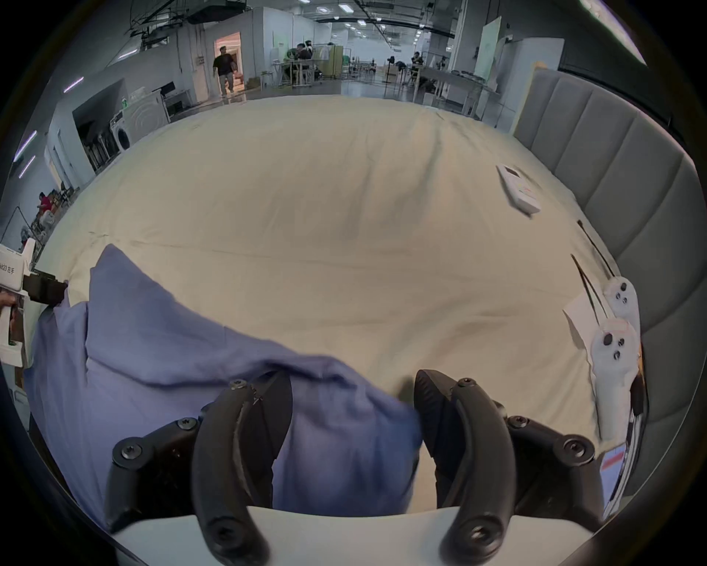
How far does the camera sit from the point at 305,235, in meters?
The camera is 0.156 meters from the point at 305,235.

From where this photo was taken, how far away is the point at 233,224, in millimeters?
Around 159 millimeters.

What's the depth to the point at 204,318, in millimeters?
Its depth is about 114 millimeters.

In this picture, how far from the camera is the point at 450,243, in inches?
Estimated at 6.4 inches.

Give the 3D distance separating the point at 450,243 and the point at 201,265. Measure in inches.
My estimate is 8.0 inches.

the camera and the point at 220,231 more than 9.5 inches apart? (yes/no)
No.

